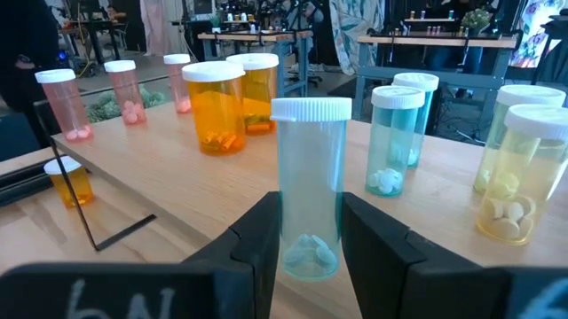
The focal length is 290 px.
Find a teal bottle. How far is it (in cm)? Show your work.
Position in the image: (309, 191)
Edge pixels: (301, 279), (312, 97)
Span in pixels = sqrt((312 - 301)^2 + (279 - 97)^2) = 182 px
Real span: about 6.6 cm
Depth = focal length * real span / span in pixels = 290 * 6.6 / 182 = 10.5 cm
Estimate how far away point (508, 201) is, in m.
0.135
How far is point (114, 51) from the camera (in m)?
4.911
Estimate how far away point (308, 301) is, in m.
0.108
